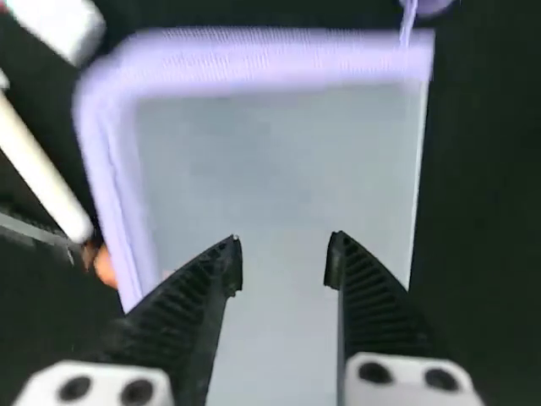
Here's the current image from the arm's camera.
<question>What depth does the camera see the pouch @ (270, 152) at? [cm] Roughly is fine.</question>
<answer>roughly 17 centimeters</answer>
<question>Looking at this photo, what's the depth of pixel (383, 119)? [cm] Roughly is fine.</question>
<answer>roughly 16 centimeters</answer>
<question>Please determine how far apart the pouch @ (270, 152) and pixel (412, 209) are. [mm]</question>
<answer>roughly 72 millimeters</answer>
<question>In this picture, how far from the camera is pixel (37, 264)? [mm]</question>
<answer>roughly 186 millimeters</answer>
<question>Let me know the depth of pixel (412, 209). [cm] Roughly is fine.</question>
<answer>roughly 18 centimeters</answer>
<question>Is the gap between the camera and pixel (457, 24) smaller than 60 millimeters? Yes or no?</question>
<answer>no</answer>
